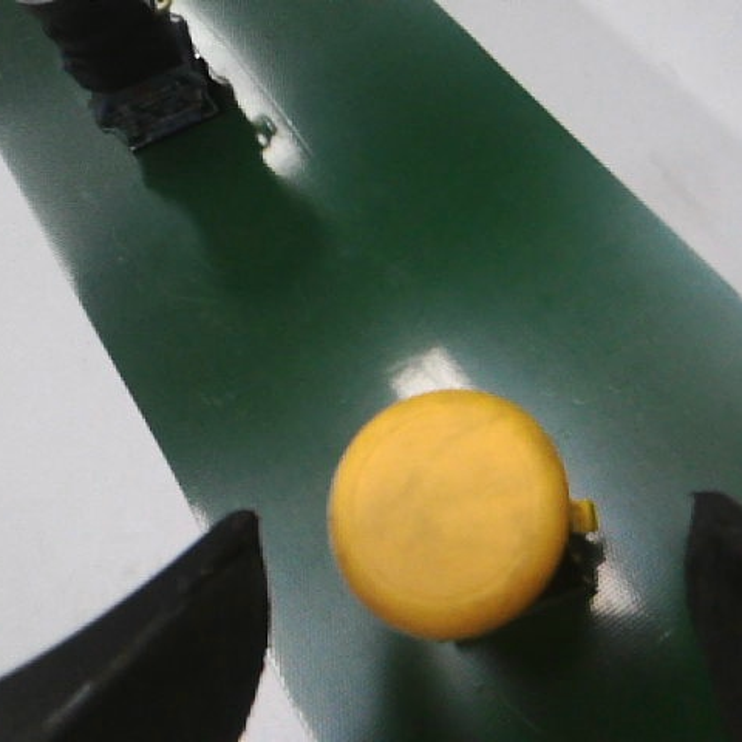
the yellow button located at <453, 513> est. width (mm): 39
